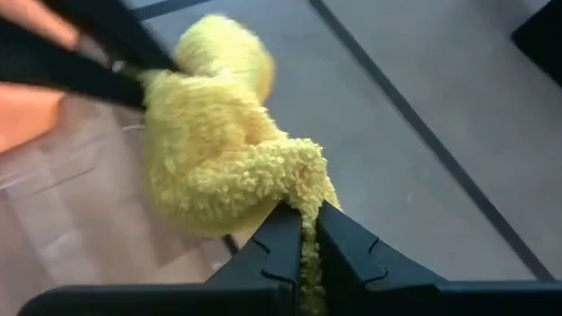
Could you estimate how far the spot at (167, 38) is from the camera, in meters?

1.45

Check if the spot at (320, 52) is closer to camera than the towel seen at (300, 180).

Nope.

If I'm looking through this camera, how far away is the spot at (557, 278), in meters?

1.42

